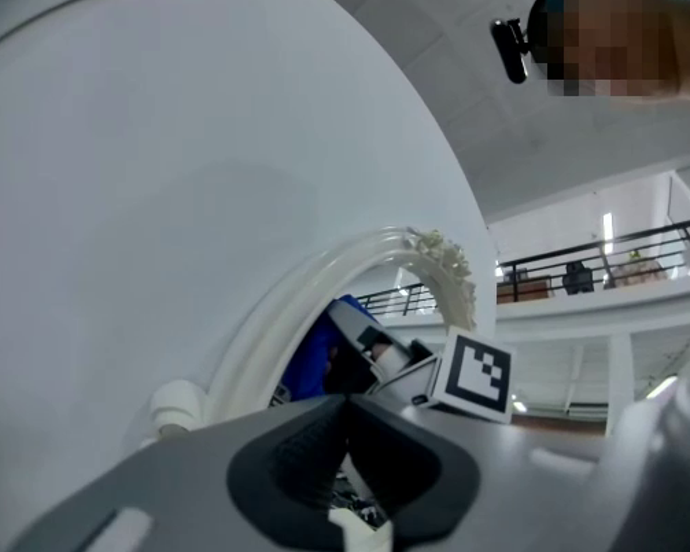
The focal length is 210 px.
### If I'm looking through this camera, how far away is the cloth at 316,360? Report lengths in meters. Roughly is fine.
0.20 meters from the camera.

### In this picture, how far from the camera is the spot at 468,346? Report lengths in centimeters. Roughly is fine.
Looks like 14 centimeters.

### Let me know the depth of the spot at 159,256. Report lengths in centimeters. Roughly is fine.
Roughly 16 centimeters from the viewpoint.

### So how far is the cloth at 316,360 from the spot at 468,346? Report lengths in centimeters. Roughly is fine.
They're about 14 centimeters apart.

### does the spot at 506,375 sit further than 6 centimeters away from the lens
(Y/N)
Y

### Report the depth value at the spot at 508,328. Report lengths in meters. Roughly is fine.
Its depth is about 2.06 meters.

